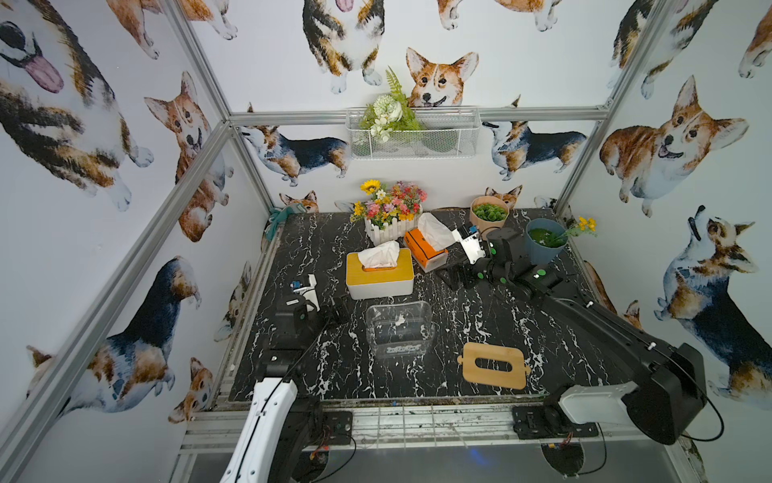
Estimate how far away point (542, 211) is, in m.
1.25
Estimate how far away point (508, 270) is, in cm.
59.6
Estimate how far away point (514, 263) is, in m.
0.60
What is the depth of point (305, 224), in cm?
121.0
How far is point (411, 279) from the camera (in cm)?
93.1
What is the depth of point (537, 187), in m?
1.21
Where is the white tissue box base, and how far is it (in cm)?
(379, 290), 96.4 cm
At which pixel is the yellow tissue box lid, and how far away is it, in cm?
(404, 269), 96.1 cm
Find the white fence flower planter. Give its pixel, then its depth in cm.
(388, 213), 103.5 cm
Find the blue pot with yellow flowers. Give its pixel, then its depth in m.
(545, 239), 1.051 m
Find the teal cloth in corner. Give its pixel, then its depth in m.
(277, 214), 1.209 m
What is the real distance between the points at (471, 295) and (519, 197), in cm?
50.1
